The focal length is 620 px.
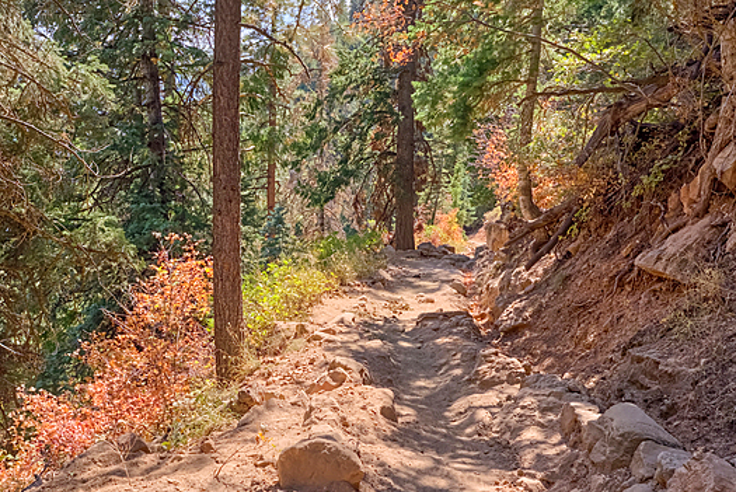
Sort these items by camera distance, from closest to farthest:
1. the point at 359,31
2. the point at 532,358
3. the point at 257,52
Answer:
1. the point at 532,358
2. the point at 257,52
3. the point at 359,31

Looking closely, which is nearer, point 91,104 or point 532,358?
point 532,358

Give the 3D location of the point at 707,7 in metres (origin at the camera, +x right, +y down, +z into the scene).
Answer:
(3.29, -2.32, 6.71)

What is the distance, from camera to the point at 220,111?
7620 mm

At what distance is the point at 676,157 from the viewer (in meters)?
7.84

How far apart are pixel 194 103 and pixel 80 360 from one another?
5001mm

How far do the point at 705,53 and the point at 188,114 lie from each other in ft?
25.0

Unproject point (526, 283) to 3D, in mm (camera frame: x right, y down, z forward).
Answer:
(2378, 615, 9833)

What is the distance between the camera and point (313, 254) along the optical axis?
50.3ft

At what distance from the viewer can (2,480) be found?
5.04 metres

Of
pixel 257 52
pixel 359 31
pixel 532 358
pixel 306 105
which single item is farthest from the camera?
pixel 359 31

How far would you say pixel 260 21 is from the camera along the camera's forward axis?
30.9 feet

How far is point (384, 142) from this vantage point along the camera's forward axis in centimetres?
1954

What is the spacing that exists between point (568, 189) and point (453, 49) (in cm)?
276

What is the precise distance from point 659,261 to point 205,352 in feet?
17.5

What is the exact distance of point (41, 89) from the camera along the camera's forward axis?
863 centimetres

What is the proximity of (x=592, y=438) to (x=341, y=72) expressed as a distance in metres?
15.2

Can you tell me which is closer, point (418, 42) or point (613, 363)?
point (613, 363)

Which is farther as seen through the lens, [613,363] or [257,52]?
[257,52]

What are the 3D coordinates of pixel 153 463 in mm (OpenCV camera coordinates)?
(-1772, 1789, 4797)

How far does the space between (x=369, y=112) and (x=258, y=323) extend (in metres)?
11.3

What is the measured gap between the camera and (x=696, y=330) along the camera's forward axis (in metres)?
5.83

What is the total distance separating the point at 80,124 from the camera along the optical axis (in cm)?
962
